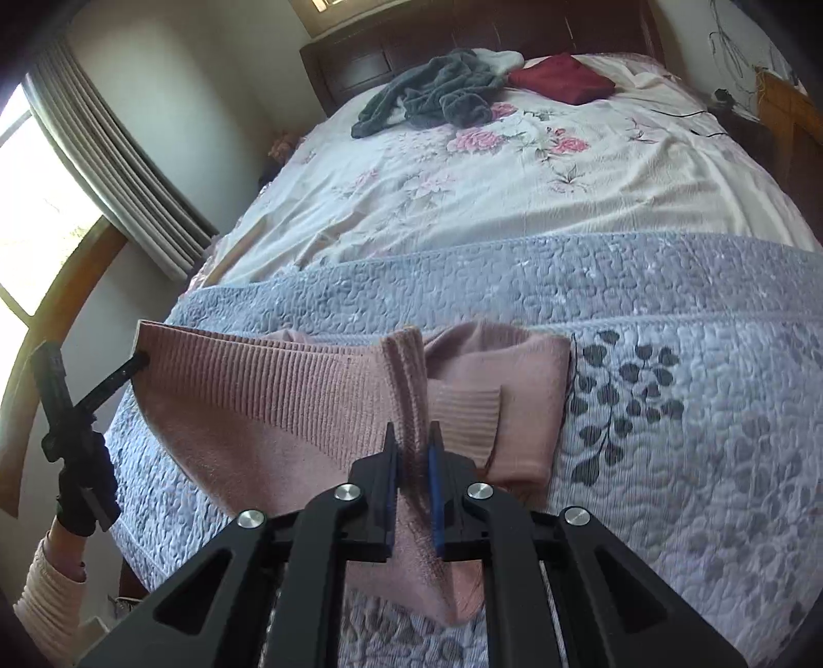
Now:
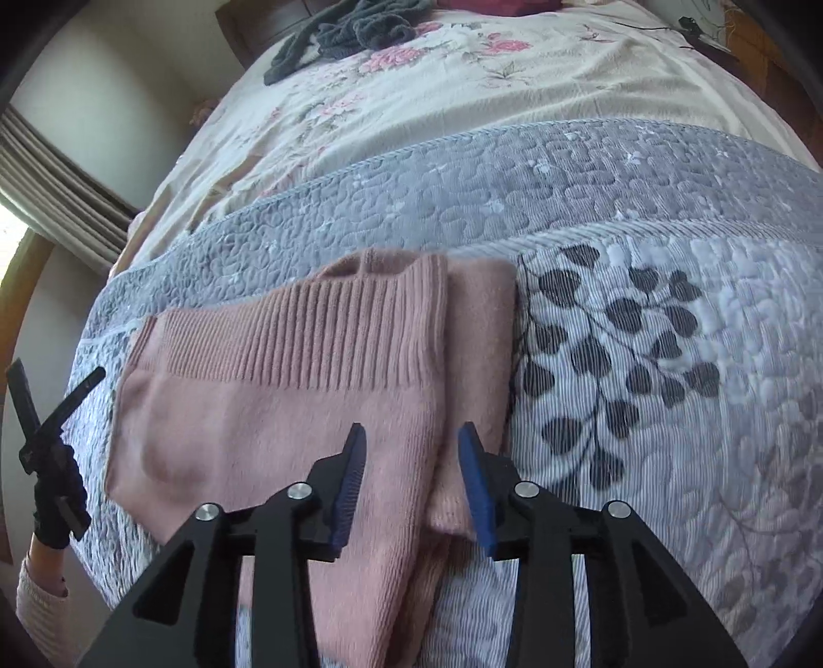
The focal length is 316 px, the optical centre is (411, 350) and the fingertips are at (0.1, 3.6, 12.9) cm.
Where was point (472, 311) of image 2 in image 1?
[543, 366]
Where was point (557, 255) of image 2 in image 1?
[595, 336]
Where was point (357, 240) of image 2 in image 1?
[464, 308]
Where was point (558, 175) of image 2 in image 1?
[601, 280]
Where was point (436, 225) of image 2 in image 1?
[521, 307]
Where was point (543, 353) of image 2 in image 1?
[582, 392]
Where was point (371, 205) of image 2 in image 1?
[473, 283]
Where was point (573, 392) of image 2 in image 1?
[597, 413]
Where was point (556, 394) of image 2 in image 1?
[588, 414]
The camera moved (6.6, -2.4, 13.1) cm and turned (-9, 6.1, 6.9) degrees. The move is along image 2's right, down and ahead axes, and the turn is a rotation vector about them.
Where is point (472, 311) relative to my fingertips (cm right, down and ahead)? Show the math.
In image 1: (543, 366)
Lens distortion: too large to triangulate
Depth by eye ~ 17.1 cm
Right of the camera = (x - centre x) * depth / focal length = (472 - 411) * 17.1 / 316 = 3.3 cm
Down from the camera = (y - centre y) * depth / focal length = (311 - 350) * 17.1 / 316 = -2.1 cm
From the fingertips = (right, down, depth) - fingertips = (3.3, -2.1, 17.1) - (0.1, 3.6, 12.9) = (3.2, -5.7, 4.2) cm
If I closed now, would that point be between the fingertips? no
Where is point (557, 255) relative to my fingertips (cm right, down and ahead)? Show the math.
In image 1: (595, 336)
Lens distortion: too large to triangulate
Depth by eye ~ 18.5 cm
Right of the camera ~ 9.6 cm
Down from the camera ~ -6.2 cm
From the fingertips = (right, down, depth) - fingertips = (9.6, -6.2, 18.5) - (0.1, 3.6, 12.9) = (9.5, -9.8, 5.6) cm
If I closed now, would that point be between the fingertips? no
